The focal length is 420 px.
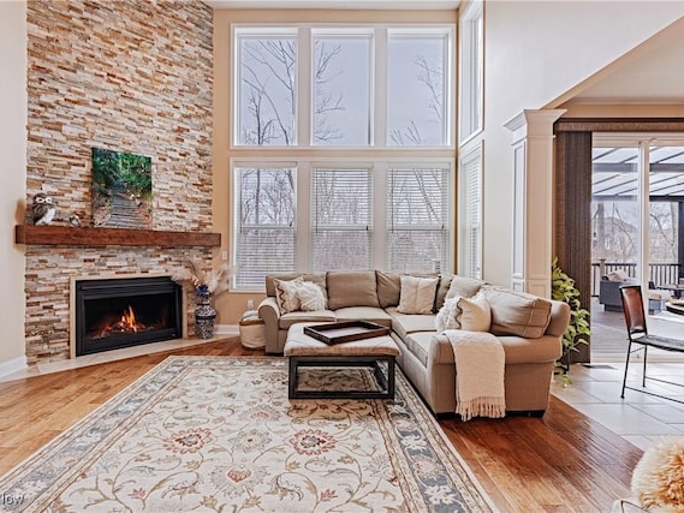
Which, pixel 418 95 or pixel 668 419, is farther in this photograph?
pixel 418 95

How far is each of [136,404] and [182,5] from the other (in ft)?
16.7

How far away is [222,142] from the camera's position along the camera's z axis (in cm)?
592

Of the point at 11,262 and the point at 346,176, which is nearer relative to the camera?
the point at 11,262

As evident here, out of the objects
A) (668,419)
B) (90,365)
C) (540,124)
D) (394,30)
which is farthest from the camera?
(394,30)

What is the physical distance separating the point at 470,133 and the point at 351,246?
222cm

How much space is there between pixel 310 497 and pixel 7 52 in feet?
16.0

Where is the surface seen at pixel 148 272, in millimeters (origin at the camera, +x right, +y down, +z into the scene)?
(-2459, 199, 5286)

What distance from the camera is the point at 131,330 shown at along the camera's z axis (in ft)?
17.1

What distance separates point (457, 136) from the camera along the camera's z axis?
19.5ft

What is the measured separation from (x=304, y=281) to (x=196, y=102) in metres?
2.91

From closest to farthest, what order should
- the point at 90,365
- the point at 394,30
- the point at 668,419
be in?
the point at 668,419
the point at 90,365
the point at 394,30

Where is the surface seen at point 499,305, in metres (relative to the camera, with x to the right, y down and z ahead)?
(1.26, 0.39, 3.32)

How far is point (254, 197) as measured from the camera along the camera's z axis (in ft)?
19.8

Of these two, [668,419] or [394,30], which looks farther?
[394,30]

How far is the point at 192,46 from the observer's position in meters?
5.68

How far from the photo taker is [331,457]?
2.44 metres

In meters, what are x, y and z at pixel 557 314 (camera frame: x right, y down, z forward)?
(1.61, 0.43, 3.11)

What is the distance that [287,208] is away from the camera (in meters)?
6.03

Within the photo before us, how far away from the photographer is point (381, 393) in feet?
10.8

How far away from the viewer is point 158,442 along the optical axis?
2612mm

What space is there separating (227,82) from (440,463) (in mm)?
5523

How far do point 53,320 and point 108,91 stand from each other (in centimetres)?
269
